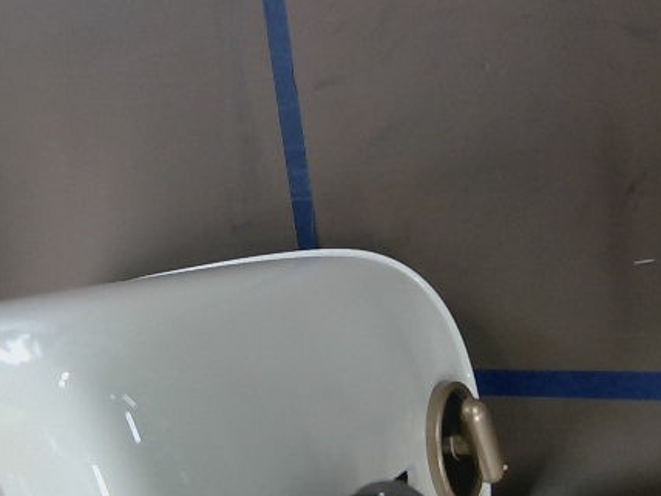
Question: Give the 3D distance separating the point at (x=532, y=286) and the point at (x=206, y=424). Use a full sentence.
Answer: Taking depth into account, the point at (x=532, y=286) and the point at (x=206, y=424) are 0.141 m apart.

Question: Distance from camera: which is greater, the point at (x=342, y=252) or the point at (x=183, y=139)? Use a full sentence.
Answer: From the camera's viewpoint, the farther of the point at (x=342, y=252) and the point at (x=183, y=139) is the point at (x=183, y=139).

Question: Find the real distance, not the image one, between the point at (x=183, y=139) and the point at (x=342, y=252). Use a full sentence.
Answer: The segment joining the point at (x=183, y=139) and the point at (x=342, y=252) has a length of 0.104 m.

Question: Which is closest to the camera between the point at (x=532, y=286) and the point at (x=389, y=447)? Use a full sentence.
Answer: Looking at the point at (x=532, y=286) and the point at (x=389, y=447), what sits nearer the lens is the point at (x=389, y=447).

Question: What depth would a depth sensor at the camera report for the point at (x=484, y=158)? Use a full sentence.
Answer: The camera's distance to the point at (x=484, y=158) comes out to 0.254 m.

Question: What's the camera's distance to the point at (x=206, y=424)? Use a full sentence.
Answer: The point at (x=206, y=424) appears at a camera distance of 0.154 m.

